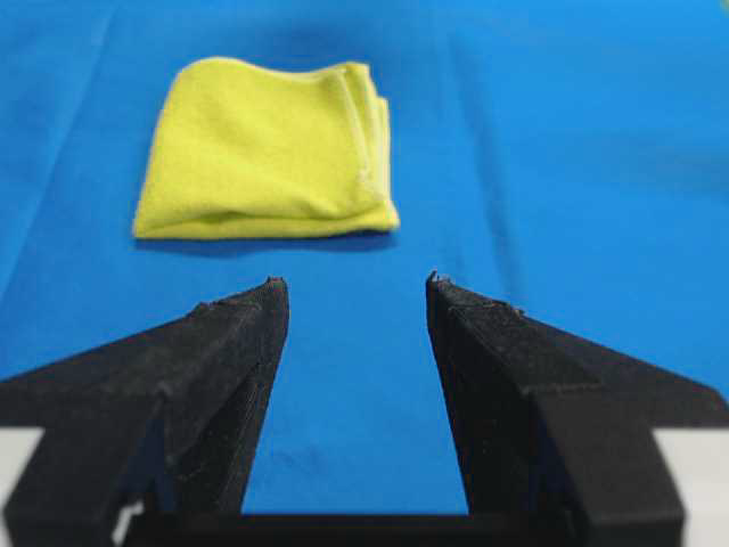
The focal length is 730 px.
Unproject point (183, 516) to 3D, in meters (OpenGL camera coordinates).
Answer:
(-0.022, -0.033, -0.096)

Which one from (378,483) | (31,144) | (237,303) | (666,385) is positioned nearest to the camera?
(666,385)

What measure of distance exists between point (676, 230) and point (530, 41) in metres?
0.21

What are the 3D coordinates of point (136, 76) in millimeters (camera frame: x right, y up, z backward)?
(-159, 142, -535)

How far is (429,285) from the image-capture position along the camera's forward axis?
0.523 ft

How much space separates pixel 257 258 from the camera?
0.42 m

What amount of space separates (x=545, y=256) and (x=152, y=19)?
372 mm

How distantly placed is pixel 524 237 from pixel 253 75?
8.13 inches

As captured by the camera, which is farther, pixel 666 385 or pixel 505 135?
pixel 505 135

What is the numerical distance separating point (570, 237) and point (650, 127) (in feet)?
0.42

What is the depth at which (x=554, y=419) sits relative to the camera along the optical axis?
0.09 metres

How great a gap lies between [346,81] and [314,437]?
237mm

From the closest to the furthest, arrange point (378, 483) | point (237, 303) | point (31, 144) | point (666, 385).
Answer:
point (666, 385) → point (237, 303) → point (378, 483) → point (31, 144)

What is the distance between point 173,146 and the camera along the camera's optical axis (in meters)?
0.44

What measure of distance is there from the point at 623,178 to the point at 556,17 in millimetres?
187

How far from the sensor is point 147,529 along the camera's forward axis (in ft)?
0.28

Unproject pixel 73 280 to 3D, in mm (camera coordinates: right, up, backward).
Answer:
(-157, -7, -410)

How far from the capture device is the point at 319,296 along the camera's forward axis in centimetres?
40.4

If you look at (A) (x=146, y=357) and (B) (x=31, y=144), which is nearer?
(A) (x=146, y=357)

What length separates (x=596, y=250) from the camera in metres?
0.42

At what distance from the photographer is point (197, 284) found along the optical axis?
408 millimetres

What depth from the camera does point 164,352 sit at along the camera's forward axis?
10.7cm

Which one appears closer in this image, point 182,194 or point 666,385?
point 666,385
